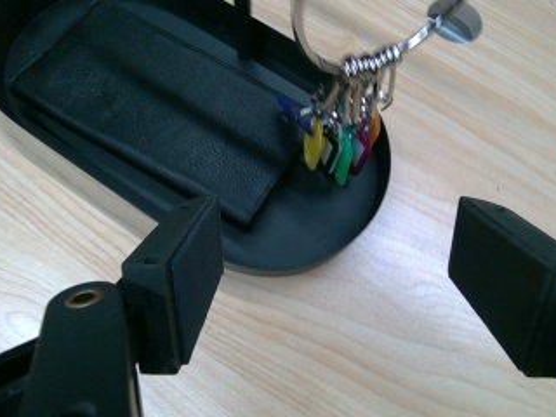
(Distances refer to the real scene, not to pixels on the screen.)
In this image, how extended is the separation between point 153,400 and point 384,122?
24.2 centimetres

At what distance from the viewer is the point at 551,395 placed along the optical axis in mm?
225

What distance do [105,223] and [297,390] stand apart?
0.161 m

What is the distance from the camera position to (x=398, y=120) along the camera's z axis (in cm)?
28.5

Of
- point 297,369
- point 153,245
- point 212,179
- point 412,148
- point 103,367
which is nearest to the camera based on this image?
point 103,367

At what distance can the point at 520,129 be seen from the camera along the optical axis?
28.6 centimetres

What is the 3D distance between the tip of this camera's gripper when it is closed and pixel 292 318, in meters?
0.141

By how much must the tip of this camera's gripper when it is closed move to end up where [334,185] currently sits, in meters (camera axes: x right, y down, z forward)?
(0.023, -0.023, 0.151)

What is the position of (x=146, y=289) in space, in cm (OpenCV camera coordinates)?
(-2.4, 1.5, 7.2)

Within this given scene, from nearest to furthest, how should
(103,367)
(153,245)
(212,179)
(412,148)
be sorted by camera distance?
(103,367)
(153,245)
(212,179)
(412,148)

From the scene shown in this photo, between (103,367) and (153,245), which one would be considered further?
(153,245)

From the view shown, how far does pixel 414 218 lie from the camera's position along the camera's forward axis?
0.853 feet

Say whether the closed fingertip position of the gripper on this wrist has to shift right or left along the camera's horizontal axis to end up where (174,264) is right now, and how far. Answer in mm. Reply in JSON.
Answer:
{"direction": "left", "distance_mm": 36}

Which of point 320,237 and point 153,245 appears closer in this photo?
point 153,245

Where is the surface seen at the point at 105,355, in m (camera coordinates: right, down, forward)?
(-0.025, 0.021, 0.056)

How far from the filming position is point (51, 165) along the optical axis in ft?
0.870

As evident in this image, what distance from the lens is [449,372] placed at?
22.8 cm

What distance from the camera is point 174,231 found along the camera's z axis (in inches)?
3.29

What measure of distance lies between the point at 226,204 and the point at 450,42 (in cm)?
23.8

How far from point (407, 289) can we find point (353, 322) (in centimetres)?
4.3

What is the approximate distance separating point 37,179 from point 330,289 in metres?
0.208

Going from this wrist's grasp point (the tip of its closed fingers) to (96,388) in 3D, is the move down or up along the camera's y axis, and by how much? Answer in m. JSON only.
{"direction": "down", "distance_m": 0.017}

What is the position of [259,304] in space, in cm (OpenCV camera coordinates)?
(-1.1, 6.1, 23.9)

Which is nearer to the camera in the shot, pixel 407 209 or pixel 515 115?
pixel 407 209

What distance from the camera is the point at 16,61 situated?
11.26 inches

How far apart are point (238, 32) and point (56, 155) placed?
153 millimetres

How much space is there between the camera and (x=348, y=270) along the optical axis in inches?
9.74
